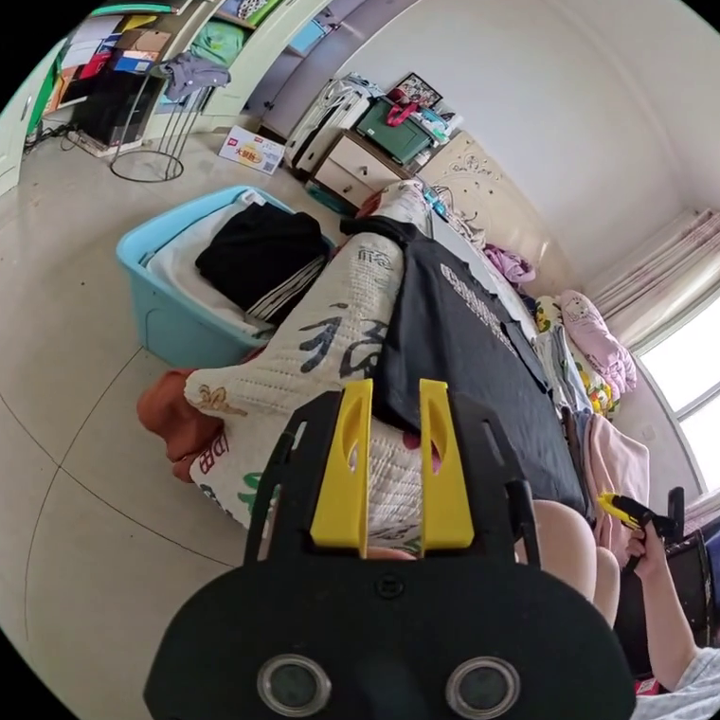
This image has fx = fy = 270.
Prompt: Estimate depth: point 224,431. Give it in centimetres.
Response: Roughly 26.4cm

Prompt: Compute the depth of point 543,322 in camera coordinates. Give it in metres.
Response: Roughly 1.593m

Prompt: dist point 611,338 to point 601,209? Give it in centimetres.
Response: Roughly 148.6cm

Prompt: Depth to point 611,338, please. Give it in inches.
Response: Roughly 44.1in

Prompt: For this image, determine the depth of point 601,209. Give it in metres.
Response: Roughly 1.539m

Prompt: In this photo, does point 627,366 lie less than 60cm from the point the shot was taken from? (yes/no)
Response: No

